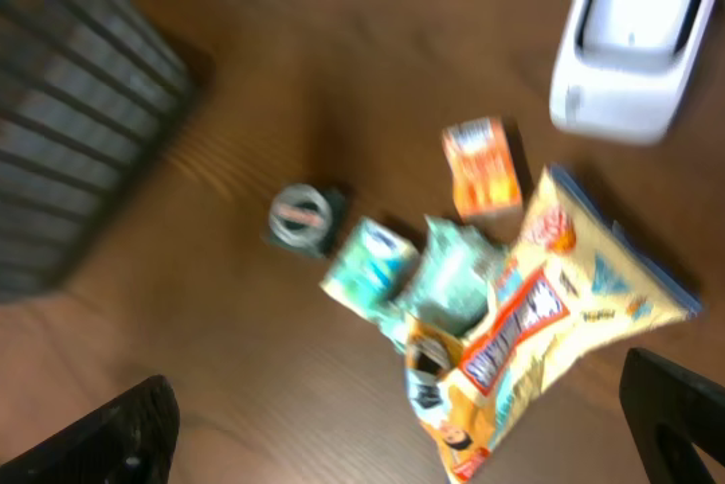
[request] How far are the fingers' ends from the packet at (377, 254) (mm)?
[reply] 270 mm
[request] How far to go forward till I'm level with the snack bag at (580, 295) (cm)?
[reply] 16.8 cm
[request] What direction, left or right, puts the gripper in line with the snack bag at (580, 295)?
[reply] right
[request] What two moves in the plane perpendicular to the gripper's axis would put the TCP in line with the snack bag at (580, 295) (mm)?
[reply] right 125 mm, down 77 mm
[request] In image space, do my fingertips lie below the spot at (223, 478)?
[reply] no
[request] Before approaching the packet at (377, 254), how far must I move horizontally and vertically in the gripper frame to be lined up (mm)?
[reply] left 7 mm, down 91 mm
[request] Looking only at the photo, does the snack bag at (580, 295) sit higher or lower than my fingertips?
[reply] higher
